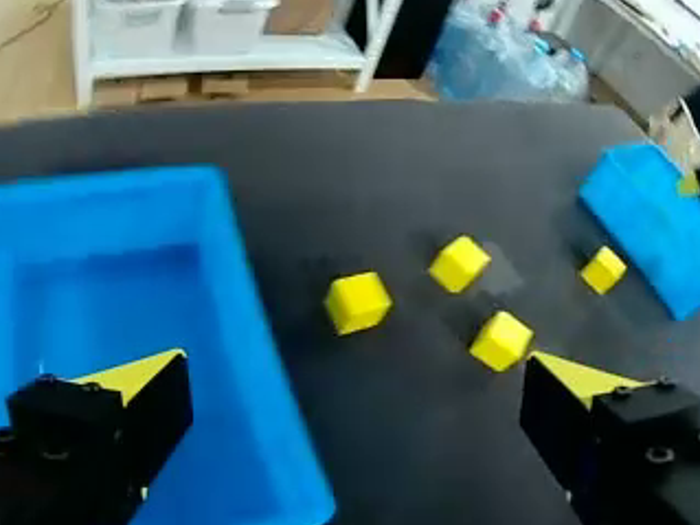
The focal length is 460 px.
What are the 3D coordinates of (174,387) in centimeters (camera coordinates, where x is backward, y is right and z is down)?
(-10.3, -4.2, 3.1)

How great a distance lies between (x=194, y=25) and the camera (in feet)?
4.33

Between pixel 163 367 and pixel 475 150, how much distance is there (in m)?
0.49

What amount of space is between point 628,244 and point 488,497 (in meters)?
0.36

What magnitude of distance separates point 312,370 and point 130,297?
0.442 ft

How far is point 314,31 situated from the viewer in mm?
1686

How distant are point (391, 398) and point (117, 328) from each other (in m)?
0.19

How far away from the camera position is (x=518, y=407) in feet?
1.10

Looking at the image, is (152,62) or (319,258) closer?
(319,258)

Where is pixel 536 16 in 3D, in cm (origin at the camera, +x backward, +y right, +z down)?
(-198.8, 97.0, -123.1)

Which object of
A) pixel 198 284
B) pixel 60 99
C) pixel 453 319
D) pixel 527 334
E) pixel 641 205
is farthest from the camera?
pixel 60 99

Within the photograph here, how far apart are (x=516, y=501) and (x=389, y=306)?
7.15 inches

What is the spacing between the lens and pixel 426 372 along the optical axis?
335 mm

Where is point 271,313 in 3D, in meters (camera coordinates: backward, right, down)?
(-0.328, -0.056, 0.037)

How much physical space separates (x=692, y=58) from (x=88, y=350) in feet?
9.55

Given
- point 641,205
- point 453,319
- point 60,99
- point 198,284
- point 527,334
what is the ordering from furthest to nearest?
point 60,99, point 641,205, point 453,319, point 527,334, point 198,284

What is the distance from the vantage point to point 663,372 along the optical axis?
398mm

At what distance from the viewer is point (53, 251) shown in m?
0.28

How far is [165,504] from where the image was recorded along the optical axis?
0.752 ft

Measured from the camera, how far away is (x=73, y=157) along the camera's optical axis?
34.7 cm

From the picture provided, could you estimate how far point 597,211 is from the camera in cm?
51.4

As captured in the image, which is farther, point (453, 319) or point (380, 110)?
point (380, 110)

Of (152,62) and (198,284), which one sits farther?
(152,62)
